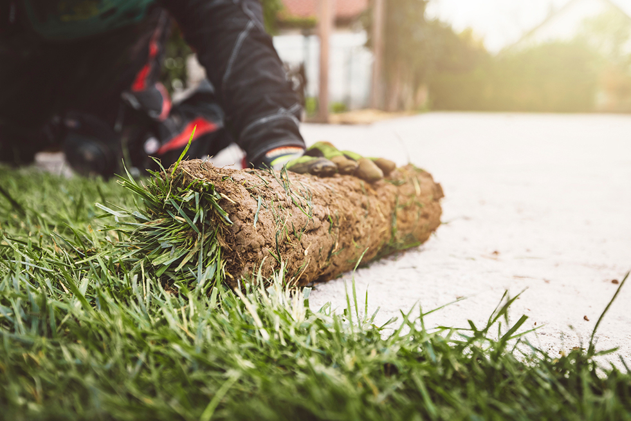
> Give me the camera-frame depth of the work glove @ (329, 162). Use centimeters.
66.5
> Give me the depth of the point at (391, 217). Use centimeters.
67.8
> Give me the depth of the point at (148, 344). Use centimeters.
45.0
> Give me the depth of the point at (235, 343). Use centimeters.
45.9
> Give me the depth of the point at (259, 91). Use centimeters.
78.3
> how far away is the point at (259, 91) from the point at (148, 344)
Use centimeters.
45.0
